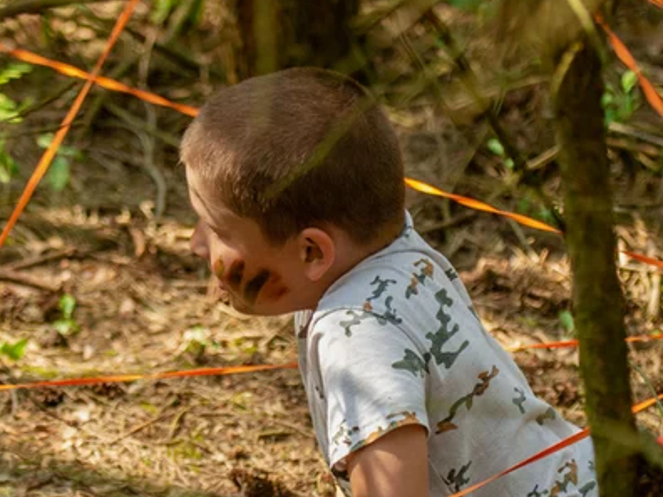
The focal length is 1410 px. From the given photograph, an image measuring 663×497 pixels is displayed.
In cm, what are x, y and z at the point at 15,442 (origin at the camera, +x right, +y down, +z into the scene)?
(-68, 42, 302)

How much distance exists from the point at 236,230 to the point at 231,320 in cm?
143

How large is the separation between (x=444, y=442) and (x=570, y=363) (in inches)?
44.6

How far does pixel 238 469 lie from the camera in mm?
2853

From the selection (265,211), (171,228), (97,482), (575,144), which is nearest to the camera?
(575,144)

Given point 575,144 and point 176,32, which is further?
point 176,32

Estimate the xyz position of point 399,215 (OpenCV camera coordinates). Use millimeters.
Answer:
(106, -51, 2210)

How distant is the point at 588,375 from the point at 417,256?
841mm

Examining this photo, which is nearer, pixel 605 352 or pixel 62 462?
pixel 605 352

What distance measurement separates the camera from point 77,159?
4274mm

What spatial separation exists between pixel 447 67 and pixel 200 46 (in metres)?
0.83

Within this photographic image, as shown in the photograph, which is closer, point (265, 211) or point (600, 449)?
point (600, 449)

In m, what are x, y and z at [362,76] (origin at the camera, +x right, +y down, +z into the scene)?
(0.09, -0.48, 4.03)

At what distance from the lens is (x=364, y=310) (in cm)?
206

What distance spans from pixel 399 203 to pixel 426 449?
0.42m

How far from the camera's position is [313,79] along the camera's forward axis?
87.4 inches

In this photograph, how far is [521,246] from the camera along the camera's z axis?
3.77 meters

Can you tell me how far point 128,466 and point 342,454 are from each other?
108 cm

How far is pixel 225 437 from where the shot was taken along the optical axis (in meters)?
3.05

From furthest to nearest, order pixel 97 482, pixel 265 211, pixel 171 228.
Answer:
pixel 171 228
pixel 97 482
pixel 265 211

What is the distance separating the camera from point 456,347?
2128mm

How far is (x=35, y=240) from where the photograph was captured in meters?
3.90

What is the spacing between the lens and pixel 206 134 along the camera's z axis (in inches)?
85.0
